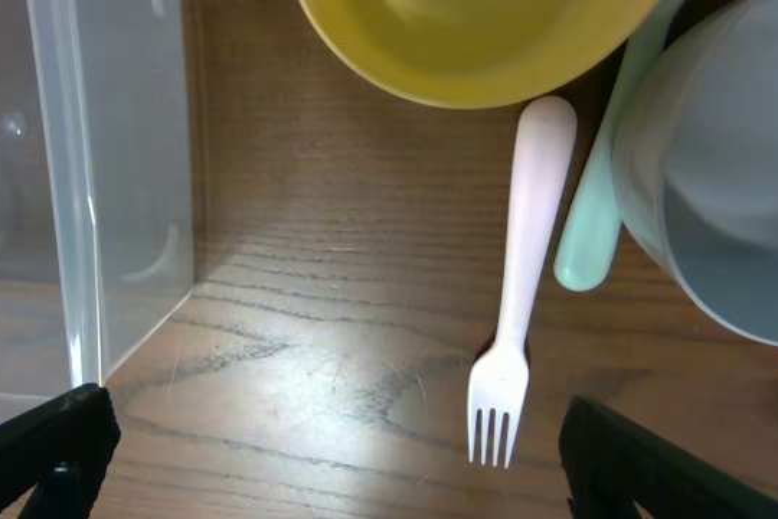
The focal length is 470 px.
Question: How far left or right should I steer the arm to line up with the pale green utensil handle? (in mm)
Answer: right by 102mm

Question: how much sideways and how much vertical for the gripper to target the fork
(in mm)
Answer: right by 82mm, then up by 39mm

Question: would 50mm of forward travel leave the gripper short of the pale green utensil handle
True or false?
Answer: true

